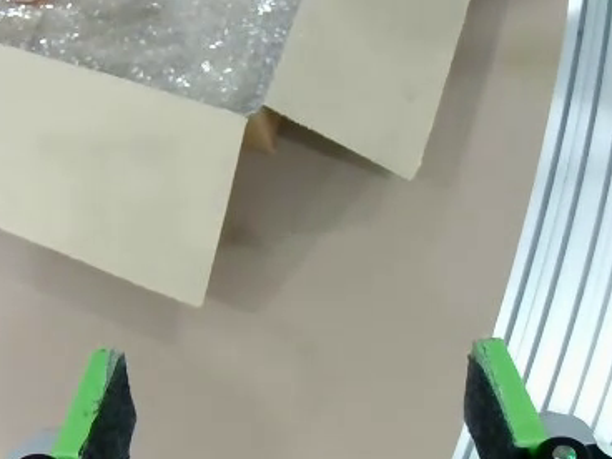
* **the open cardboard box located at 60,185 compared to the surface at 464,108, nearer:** the open cardboard box located at 60,185
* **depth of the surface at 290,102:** 32.6 cm
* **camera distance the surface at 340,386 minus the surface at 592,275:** -13.7 cm
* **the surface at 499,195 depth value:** 41.6 cm
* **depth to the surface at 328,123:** 34.1 cm
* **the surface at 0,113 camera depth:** 33.8 cm
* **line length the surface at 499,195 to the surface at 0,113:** 34.1 cm
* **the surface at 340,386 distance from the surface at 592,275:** 29.8 cm
